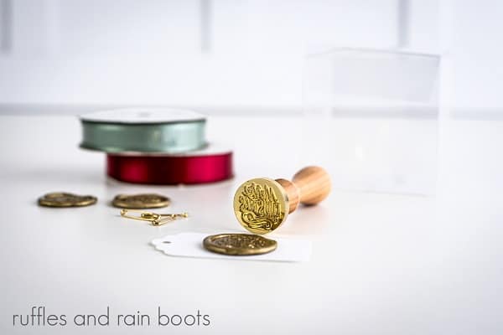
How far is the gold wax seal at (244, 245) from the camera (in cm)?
39.6
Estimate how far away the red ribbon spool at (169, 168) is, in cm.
54.7
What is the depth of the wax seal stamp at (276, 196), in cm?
41.4
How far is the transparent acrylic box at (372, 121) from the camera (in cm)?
54.2
